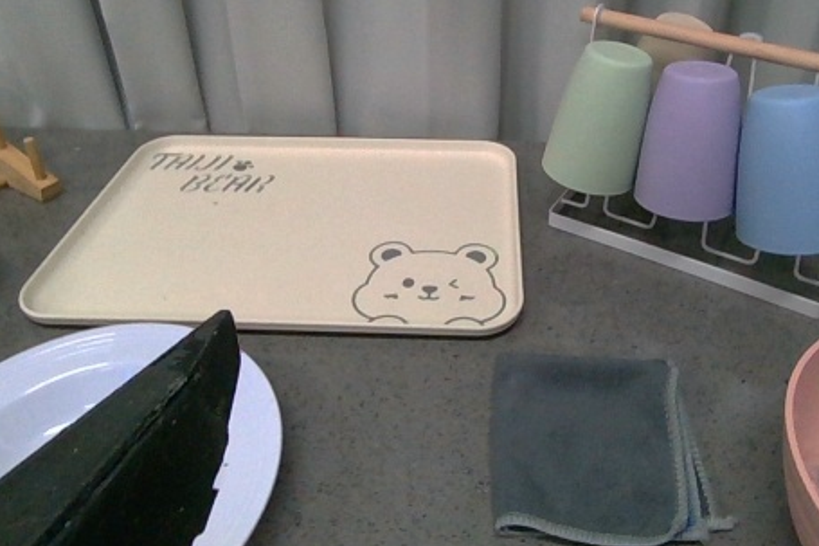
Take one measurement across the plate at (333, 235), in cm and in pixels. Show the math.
Real size ≈ 39.2 cm
Edges: (73, 226), (519, 240)
Size in pixels = √((519 − 73)² + (240 − 226)²) = 446 px
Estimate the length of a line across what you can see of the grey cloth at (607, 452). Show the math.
Real size ≈ 12.3 cm
Edges: (489, 447), (698, 456)
Size in pixels = √((698 − 489)² + (456 − 447)²) = 209 px
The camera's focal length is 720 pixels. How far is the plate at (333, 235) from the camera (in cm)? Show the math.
Distance = focal length × real size ÷ size in pixels = 720 × 39.2 ÷ 446 = 63.3 cm
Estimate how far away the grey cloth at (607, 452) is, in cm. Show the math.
Distance = focal length × real size ÷ size in pixels = 720 × 12.3 ÷ 209 = 42.4 cm
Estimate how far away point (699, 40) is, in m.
0.569
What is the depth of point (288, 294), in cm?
55.9
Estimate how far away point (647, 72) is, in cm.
55.2
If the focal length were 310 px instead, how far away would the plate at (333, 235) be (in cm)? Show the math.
Distance = focal length × real size ÷ size in pixels = 310 × 39.2 ÷ 446 = 27.2 cm
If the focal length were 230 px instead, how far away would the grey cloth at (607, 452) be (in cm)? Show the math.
Distance = focal length × real size ÷ size in pixels = 230 × 12.3 ÷ 209 = 13.5 cm
